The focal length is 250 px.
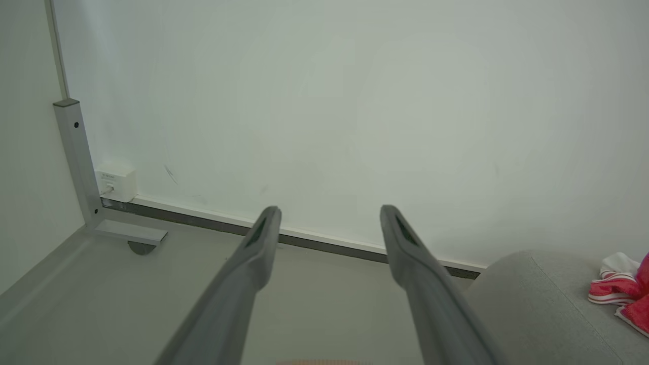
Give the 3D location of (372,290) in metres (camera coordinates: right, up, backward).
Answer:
(0.143, -0.329, -0.707)

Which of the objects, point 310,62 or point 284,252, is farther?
point 284,252

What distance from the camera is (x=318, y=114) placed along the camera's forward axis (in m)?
0.585

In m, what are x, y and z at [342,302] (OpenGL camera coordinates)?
(0.051, -0.333, -0.651)

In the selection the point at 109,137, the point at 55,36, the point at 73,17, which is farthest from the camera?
the point at 109,137

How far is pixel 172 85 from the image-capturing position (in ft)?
1.796

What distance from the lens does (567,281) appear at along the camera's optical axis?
448 mm

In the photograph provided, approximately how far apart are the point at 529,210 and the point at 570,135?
9.53 inches

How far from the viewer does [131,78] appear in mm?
536

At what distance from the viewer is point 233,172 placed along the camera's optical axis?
65.6 cm

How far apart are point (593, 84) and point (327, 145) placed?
2.151 feet

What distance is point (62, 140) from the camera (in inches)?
17.59

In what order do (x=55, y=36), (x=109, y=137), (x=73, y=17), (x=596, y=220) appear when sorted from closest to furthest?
(x=55, y=36), (x=73, y=17), (x=109, y=137), (x=596, y=220)

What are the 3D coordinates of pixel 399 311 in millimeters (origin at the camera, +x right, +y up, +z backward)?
(209, -370, -669)

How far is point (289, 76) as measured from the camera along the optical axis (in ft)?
1.782

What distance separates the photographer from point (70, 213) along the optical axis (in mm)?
502

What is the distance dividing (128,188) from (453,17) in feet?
2.835

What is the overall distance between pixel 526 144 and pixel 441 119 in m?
0.251

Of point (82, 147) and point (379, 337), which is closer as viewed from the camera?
point (82, 147)

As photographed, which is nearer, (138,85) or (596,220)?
(138,85)

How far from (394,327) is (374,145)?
466mm

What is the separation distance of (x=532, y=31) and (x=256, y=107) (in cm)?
62.0

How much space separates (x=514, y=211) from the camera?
2.424ft
